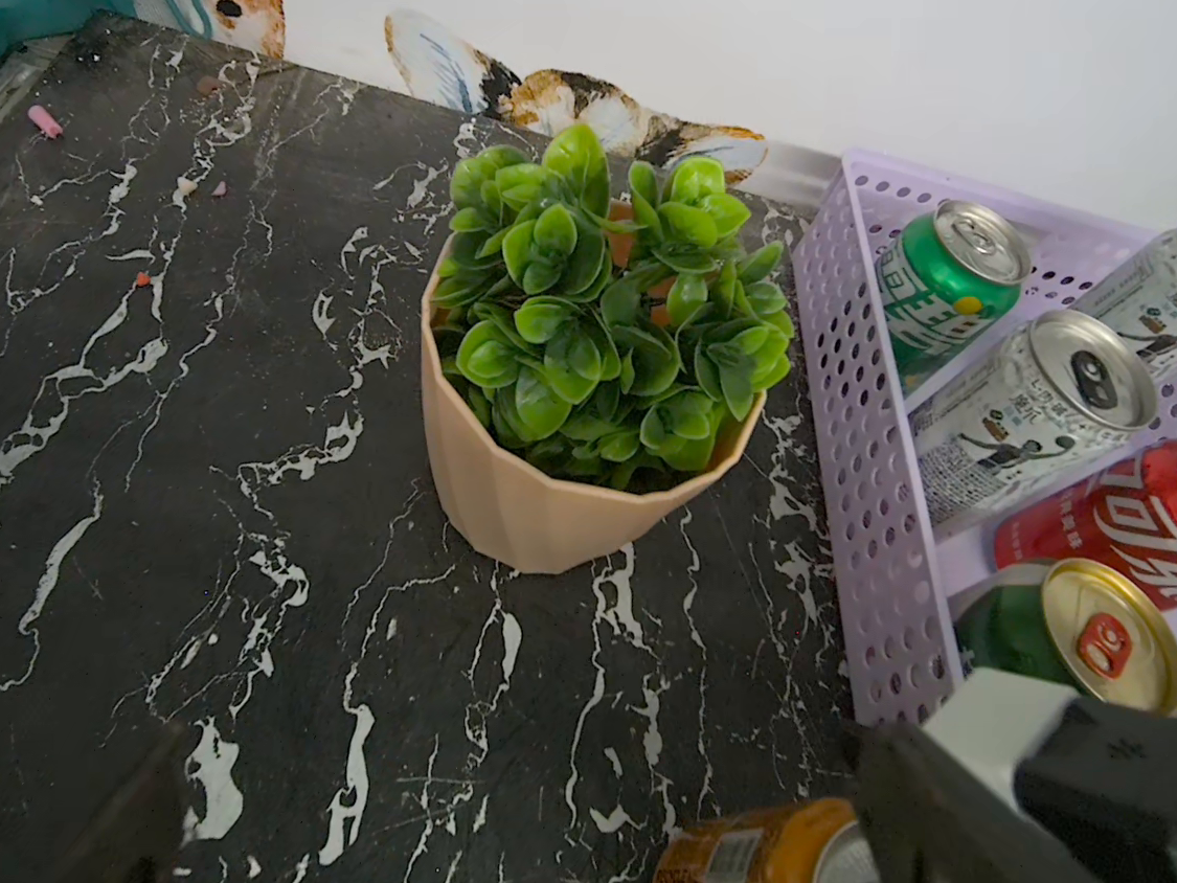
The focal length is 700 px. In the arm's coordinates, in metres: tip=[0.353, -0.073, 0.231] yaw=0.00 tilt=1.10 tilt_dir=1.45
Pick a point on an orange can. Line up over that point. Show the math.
Orange can: at (737, 882)
Where the gripper would land: (401, 852)
Error right in the image ≈ 0.098 m
Error up in the image ≈ -0.010 m
Image right, in the arm's axes = (cos(yaw), sin(yaw)) = (cos(0.00), sin(0.00)) = (1.000, 0.000)
Image up, in the arm's axes = (-sin(yaw), cos(yaw)) = (0.000, 1.000)
Move = error right × image right + error up × image up = 0.098 × (1.000, 0.000) + (-0.010) × (0.000, 1.000) = (0.098, -0.010) m
New position = tip + move = (0.353, -0.073) + (0.098, -0.010) = (0.451, -0.083) m
Length of the move = √(0.098² + (-0.010)²) = 0.099 m
Lined up to begin with (within 0.02 m)? 0.099 ≥ 0.02, so no
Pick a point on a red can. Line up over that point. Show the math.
Red can: at (1128, 528)
Where the gripper would land: (401, 852)
Error right in the image ≈ 0.314 m
Error up in the image ≈ 0.117 m
Image right, in the arm's axes = (cos(yaw), sin(yaw)) = (cos(0.00), sin(0.00)) = (1.000, 0.000)
Image up, in the arm's axes = (-sin(yaw), cos(yaw)) = (0.000, 1.000)
Move = error right × image right + error up × image up = 0.314 × (1.000, 0.000) + 0.117 × (0.000, 1.000) = (0.314, 0.117) m
New position = tip + move = (0.353, -0.073) + (0.314, 0.117) = (0.667, 0.044) m
Length of the move = √(0.314² + 0.117²) = 0.335 m
Lined up to begin with (within 0.02 m)? 0.335 ≥ 0.02, so no
